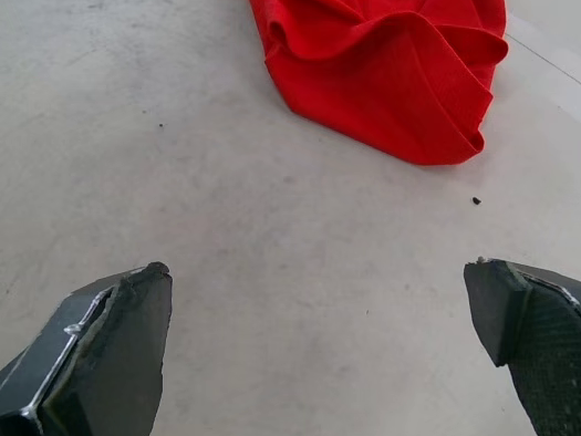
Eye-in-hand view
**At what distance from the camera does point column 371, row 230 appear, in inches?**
Roughly 7.9 in

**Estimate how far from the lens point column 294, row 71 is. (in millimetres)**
Roughly 241 mm

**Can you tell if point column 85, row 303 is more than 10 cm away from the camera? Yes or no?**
No

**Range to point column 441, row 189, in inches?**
Roughly 8.6 in

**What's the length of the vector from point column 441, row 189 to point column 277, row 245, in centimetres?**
Roughly 9.0 cm

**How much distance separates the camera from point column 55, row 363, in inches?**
Roughly 2.3 in

